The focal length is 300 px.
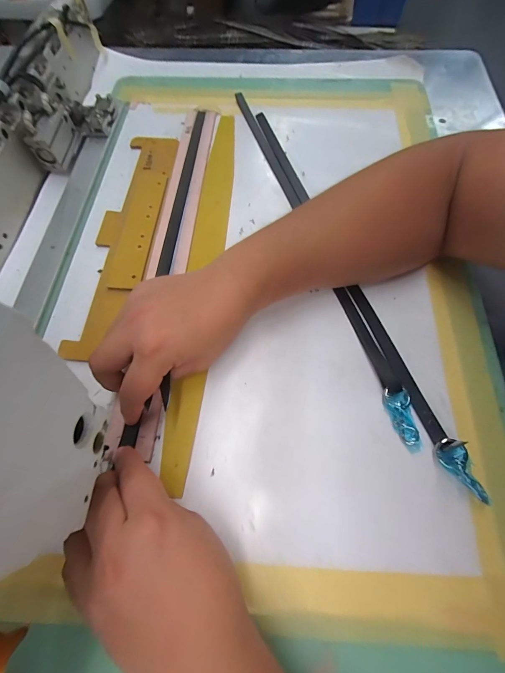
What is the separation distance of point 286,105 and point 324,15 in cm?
132.4

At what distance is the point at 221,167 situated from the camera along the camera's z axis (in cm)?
39.1

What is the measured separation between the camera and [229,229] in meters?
0.359

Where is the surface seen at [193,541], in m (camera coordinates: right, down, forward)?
(-0.036, 0.126, 0.183)

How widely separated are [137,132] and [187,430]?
0.415 metres

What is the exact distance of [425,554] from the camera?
226 millimetres

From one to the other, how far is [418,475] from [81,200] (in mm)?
466

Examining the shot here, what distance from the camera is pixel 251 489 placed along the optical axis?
0.808 feet

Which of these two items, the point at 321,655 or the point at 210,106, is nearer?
the point at 321,655

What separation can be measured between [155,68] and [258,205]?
0.349 metres

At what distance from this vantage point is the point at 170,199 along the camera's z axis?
0.368 metres

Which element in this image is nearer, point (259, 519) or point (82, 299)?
point (259, 519)

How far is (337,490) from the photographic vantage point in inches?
9.77

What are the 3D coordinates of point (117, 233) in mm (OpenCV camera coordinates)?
(-158, -120, 348)

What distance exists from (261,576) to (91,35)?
2.355ft

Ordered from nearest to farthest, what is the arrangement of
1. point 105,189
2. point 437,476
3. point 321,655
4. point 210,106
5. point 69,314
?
point 321,655
point 437,476
point 69,314
point 105,189
point 210,106

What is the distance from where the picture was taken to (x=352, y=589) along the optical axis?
0.723ft

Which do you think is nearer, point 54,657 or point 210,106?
point 54,657

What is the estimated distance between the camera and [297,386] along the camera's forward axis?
28.3 cm

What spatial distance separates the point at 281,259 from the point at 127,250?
18.5cm

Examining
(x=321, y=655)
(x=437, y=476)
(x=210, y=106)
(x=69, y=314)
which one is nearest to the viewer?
(x=321, y=655)

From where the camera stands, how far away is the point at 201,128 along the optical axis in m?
0.431

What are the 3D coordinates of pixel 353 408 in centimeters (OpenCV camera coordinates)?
(9.3, 6.6, 27.4)
